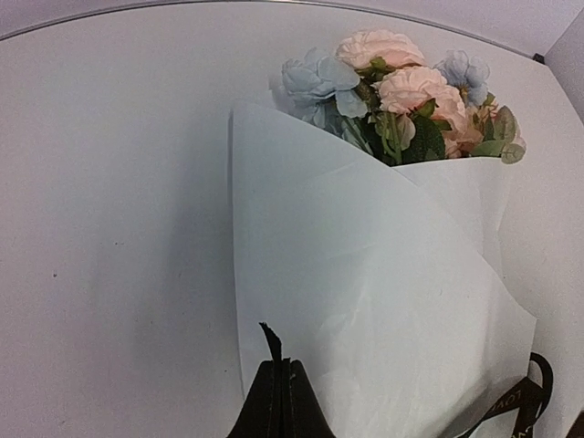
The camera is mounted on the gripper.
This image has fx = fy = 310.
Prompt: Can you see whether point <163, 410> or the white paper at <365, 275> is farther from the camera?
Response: Point <163, 410>

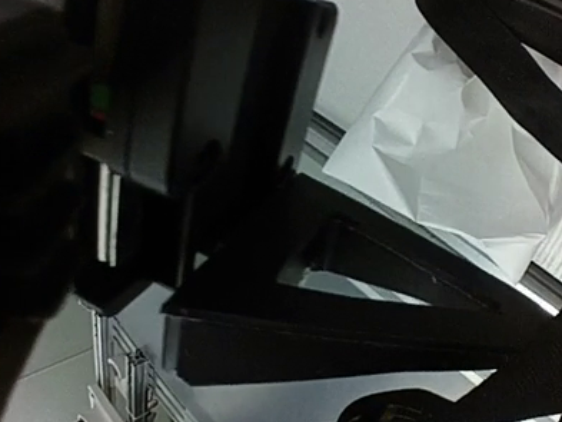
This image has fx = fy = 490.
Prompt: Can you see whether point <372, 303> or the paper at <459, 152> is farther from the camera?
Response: The paper at <459, 152>

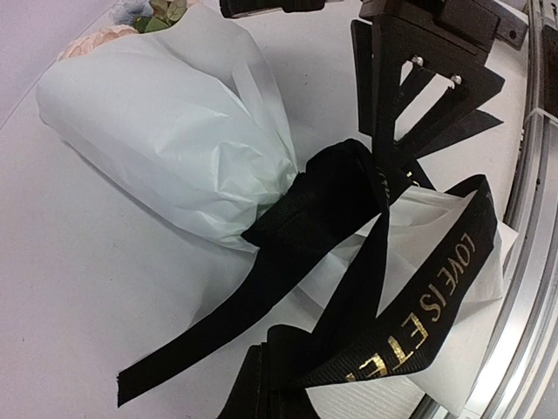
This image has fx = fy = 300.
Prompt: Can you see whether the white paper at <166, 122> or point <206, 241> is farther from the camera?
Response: Point <206, 241>

